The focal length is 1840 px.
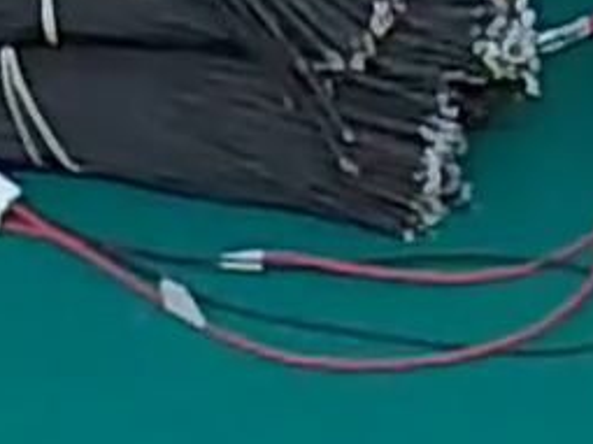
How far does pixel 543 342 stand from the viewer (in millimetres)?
464

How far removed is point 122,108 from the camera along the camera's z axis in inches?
19.55

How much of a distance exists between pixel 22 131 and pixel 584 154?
154 millimetres

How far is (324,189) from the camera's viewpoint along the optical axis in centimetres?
48.6

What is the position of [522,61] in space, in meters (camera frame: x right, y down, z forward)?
(0.061, -0.043, 0.493)

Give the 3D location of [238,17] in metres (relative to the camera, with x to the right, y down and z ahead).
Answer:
(-0.015, -0.053, 0.480)

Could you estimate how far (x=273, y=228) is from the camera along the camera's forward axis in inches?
19.40

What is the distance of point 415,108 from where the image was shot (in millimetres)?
477

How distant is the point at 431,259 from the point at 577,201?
0.043 m

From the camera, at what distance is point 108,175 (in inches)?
19.82

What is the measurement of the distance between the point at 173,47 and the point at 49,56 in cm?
3.4

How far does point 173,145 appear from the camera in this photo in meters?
0.495

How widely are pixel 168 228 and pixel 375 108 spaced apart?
6.6 centimetres

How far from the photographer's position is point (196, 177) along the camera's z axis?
497 mm

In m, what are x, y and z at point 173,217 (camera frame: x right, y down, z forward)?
(-0.033, -0.001, 0.496)

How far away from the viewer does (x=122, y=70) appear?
49.5cm
